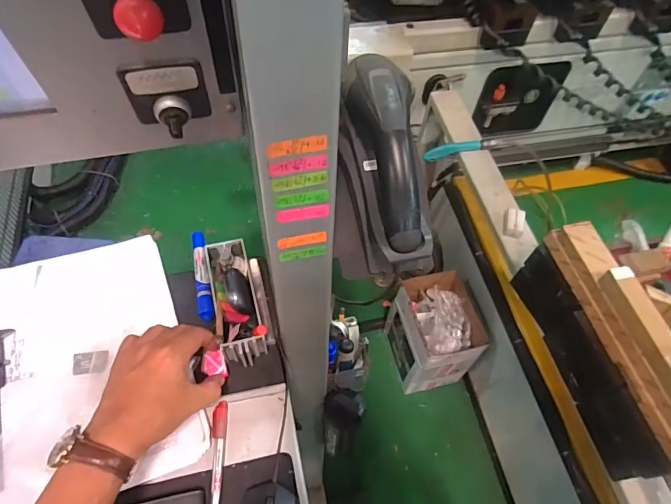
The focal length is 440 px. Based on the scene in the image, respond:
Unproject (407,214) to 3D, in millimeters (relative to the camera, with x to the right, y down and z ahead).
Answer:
(64, -33, 395)

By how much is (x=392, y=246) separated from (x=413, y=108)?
1.29m

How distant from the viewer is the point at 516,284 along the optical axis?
0.96 meters

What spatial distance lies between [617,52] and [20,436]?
1980 millimetres

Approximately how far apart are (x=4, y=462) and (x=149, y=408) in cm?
17.5

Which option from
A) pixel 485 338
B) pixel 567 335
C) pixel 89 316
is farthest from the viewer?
pixel 485 338

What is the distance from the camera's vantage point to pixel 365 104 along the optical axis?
1.286 ft

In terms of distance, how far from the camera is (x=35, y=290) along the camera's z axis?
54.6 cm

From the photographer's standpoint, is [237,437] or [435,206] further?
[435,206]

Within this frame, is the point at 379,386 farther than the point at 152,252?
Yes

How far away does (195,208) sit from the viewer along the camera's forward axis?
204.3 centimetres

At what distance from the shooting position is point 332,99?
0.29 m

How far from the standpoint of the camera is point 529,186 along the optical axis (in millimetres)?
2018

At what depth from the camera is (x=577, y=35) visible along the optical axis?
148.7cm

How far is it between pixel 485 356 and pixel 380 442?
45.8 cm

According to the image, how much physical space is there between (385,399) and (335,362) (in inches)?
36.96

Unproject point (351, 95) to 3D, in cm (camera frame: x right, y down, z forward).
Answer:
(1.4, -13.9, 40.2)

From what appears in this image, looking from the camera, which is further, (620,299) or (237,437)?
(620,299)

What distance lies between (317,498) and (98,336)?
95.9cm

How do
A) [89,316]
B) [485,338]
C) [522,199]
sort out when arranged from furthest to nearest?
[522,199], [485,338], [89,316]

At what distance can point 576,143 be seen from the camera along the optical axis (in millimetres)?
2073

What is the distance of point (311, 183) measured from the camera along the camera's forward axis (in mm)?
345

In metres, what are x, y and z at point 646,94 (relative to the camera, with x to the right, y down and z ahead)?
(1.271, -0.641, 1.839)
